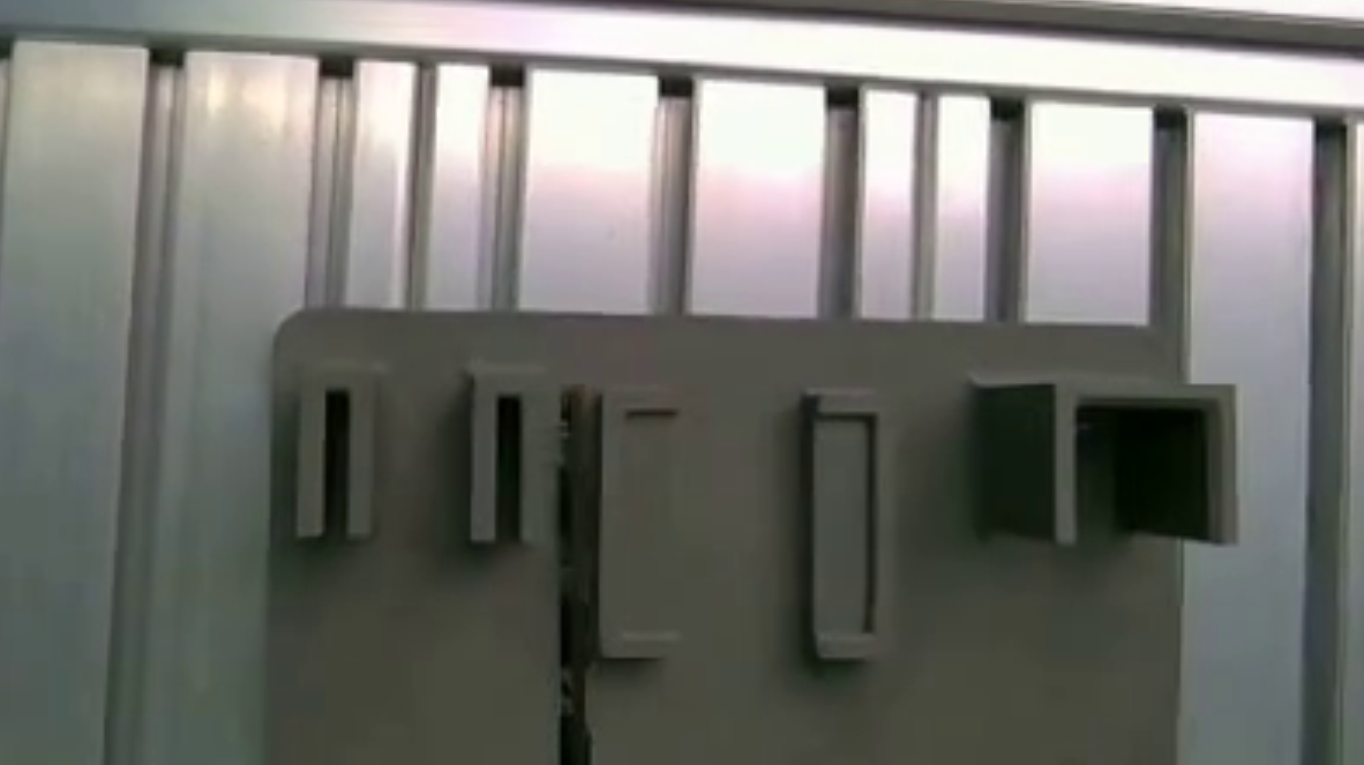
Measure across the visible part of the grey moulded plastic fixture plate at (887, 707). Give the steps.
Physical size ≈ 20.6 cm
Opposite edges: (267, 688), (1174, 707)
Size in pixels = √((1174 − 267)² + (707 − 688)²) = 907 px
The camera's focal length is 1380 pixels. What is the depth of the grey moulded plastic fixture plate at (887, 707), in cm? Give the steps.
Distance = focal length × physical size / size in pixels = 1380 × 20.6 / 907 = 31.3 cm
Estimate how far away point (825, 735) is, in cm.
30.9
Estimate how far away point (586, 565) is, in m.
0.299
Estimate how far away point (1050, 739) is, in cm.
31.0
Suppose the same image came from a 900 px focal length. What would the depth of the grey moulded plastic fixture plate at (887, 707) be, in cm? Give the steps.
Distance = focal length × physical size / size in pixels = 900 × 20.6 / 907 = 20.4 cm
